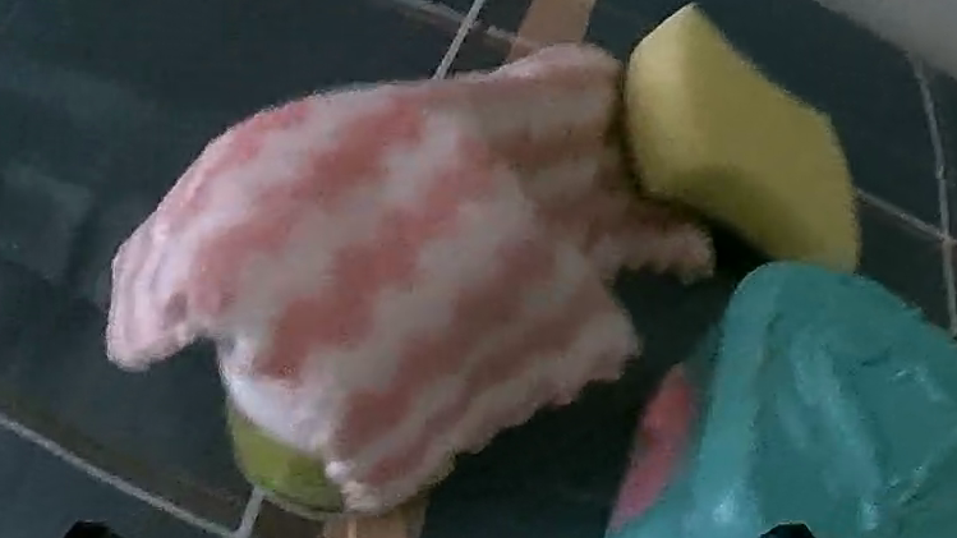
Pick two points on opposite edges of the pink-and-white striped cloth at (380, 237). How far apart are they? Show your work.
Real span ≈ 7.3 cm
Endpoints: (298, 98), (496, 435)
Apparent span = √((496 - 298)² + (435 - 98)²) = 391 px
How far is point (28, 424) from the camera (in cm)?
19.7
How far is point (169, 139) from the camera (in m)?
0.244
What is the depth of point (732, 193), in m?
0.225
